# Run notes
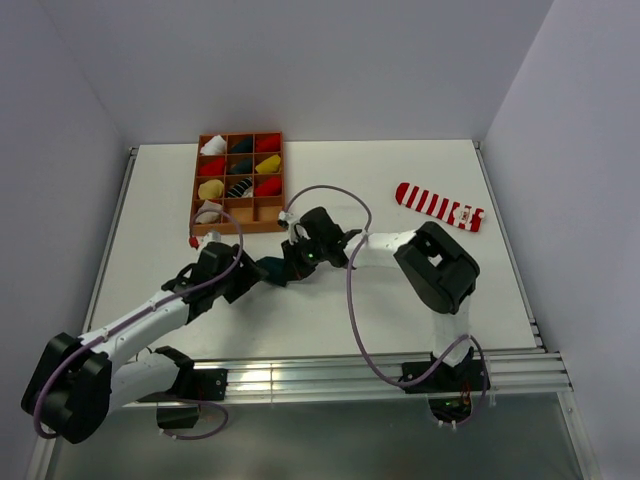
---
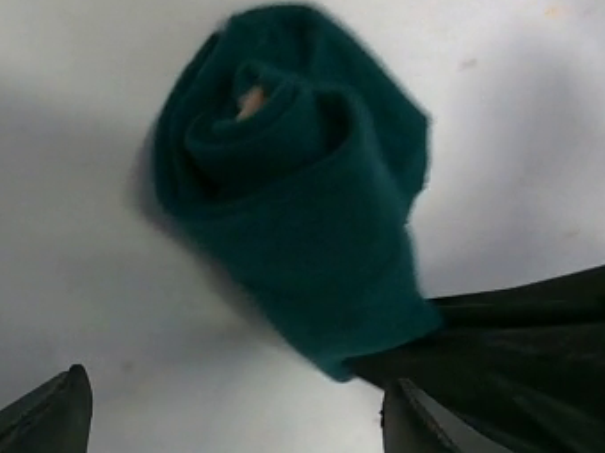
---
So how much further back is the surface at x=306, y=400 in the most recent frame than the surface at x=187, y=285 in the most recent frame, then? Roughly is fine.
4 cm.
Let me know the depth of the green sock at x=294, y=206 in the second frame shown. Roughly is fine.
16 cm or so.
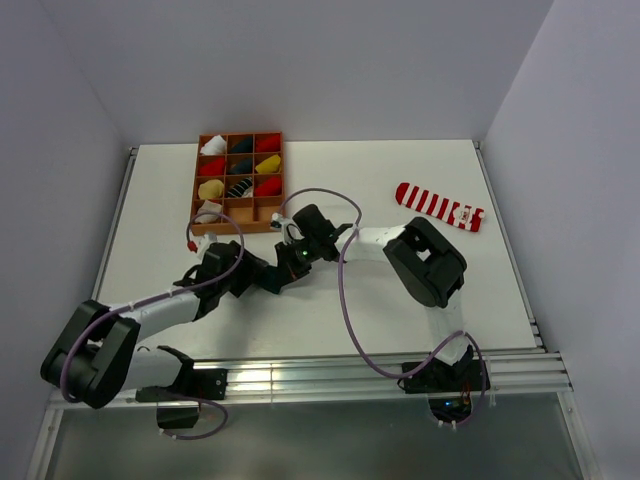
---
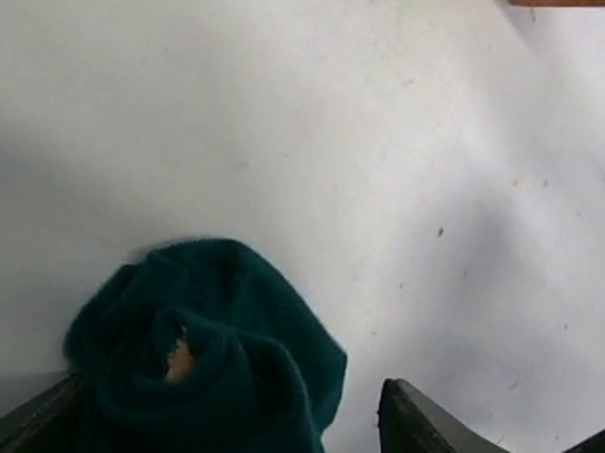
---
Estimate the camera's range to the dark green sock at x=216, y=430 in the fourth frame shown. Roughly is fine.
It's 13 cm away.
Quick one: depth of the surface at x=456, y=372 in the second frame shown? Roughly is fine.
19 cm, roughly.
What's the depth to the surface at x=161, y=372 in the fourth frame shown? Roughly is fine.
The surface at x=161, y=372 in the fourth frame shown sits about 14 cm away.
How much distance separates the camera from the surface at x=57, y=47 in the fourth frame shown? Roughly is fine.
About 13 cm.
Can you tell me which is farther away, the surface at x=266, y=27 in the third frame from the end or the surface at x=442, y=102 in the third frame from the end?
Probably the surface at x=442, y=102 in the third frame from the end.
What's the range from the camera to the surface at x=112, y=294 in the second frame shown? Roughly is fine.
I'd say 17 cm.
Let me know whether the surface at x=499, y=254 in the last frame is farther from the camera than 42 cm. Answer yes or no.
No
